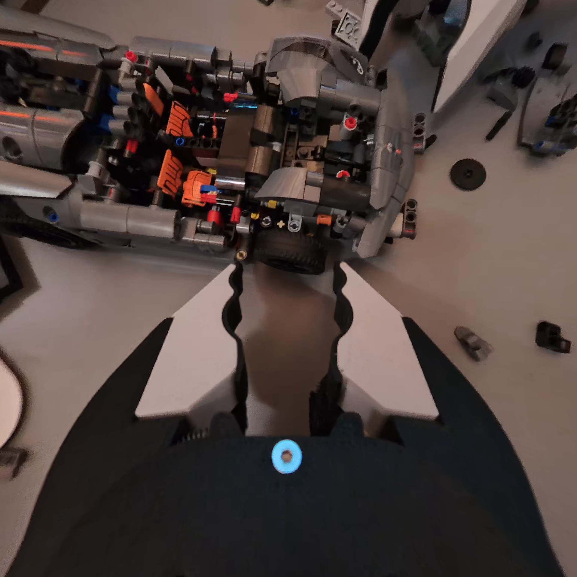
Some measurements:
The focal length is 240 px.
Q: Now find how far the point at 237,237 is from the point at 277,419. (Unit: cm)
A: The distance is about 11.6 centimeters.
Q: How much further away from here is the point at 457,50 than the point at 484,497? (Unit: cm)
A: The point at 457,50 is farther by 8.7 centimeters.
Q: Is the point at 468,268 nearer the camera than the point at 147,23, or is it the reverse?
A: It's the point at 468,268.
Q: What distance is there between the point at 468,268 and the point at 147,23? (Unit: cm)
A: About 33.4 centimeters.
